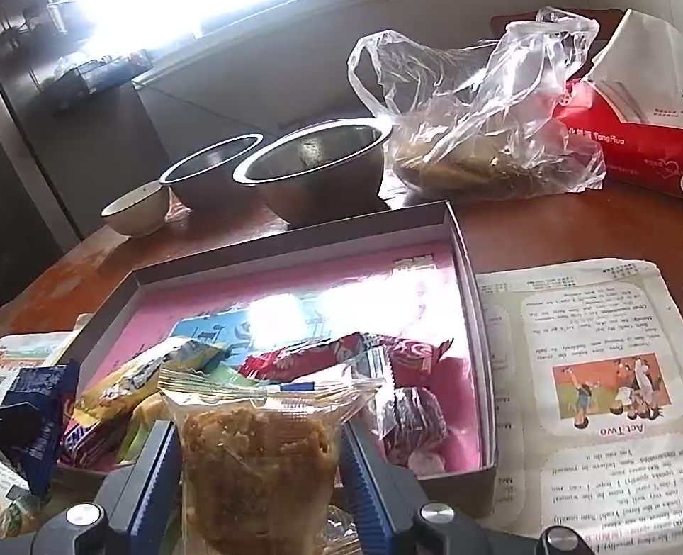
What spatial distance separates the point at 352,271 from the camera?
1.103ft

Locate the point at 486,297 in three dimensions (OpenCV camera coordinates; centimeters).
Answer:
(9.9, 1.2, 28.4)

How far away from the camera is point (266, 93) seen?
52.37 inches

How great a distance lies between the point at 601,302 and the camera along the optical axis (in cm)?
24.5

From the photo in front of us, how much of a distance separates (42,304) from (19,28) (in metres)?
0.879

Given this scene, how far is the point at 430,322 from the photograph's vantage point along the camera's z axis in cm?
26.5

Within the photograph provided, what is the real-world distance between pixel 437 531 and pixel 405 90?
16.22 inches

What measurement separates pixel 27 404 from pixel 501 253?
1.074 feet

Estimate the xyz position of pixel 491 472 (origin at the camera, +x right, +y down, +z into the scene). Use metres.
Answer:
(0.058, 0.069, 0.142)

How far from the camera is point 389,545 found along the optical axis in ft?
0.232

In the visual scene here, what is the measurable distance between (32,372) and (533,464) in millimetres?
264

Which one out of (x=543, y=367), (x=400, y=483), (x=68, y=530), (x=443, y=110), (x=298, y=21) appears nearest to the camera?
(x=68, y=530)

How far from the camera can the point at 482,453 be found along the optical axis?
6.73 inches

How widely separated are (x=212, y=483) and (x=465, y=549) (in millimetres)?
68

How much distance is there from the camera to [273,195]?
0.413m

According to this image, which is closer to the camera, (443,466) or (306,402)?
(306,402)

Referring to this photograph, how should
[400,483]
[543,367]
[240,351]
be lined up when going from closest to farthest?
[400,483]
[543,367]
[240,351]

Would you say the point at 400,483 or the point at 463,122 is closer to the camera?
the point at 400,483

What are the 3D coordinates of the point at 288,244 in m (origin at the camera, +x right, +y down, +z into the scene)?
(-0.044, -0.027, 0.362)

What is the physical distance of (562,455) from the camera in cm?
17.5

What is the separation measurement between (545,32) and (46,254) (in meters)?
1.158

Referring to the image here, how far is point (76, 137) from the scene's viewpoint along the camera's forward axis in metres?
1.012

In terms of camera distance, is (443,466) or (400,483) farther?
(443,466)
